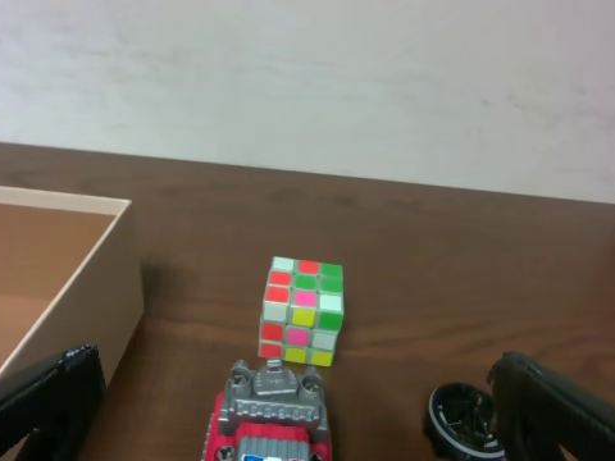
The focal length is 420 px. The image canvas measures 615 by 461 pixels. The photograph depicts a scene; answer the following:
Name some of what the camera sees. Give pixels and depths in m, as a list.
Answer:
- vehicle (269,416): 0.201 m

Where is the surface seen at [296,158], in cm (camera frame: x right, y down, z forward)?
(-1.6, -10.5, 60.3)

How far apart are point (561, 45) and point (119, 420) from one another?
2.044ft

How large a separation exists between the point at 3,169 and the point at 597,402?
0.632 metres

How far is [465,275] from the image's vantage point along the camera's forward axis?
43.7 centimetres

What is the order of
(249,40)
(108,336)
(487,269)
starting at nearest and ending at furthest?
(108,336), (487,269), (249,40)

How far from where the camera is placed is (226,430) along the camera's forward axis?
7.91 inches

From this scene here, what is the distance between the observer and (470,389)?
0.281 metres

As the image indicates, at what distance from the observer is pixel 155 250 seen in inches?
16.07

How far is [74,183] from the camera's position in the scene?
50.4 centimetres

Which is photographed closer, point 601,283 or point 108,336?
point 108,336

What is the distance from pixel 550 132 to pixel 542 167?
5.2cm

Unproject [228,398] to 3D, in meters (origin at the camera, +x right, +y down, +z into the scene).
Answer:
(-0.040, 0.086, 0.211)

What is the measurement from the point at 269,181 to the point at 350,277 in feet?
0.724

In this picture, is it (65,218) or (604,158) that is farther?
(604,158)

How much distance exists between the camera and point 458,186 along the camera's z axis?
62.9 centimetres

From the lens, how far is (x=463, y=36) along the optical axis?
52.0 cm

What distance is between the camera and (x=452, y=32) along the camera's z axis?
0.518 meters
